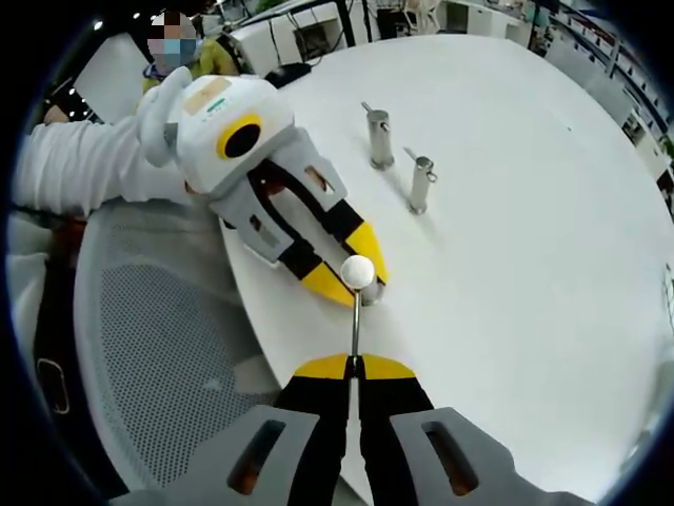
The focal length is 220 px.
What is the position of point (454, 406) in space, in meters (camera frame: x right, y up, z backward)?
(0.088, -0.122, -0.137)

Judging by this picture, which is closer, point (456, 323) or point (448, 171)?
point (456, 323)

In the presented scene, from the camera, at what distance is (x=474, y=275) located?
0.554 ft

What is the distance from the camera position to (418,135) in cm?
22.9

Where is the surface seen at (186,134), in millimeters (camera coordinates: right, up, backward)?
(-74, 57, -72)

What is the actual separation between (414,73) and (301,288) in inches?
15.78

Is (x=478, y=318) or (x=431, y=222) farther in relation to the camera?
(x=431, y=222)

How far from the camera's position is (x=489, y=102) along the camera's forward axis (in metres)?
0.237

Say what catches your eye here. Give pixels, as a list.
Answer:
- cotter pin [355, 322]

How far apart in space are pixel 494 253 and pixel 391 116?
0.691ft

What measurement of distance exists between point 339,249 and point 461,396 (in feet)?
0.551

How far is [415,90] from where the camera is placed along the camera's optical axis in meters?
0.264

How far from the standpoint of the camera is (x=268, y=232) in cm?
14.3

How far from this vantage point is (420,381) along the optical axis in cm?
15.1

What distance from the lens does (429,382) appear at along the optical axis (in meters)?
0.148

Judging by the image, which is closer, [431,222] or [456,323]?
[456,323]

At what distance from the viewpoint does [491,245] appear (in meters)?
0.174

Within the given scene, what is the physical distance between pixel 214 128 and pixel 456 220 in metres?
0.198
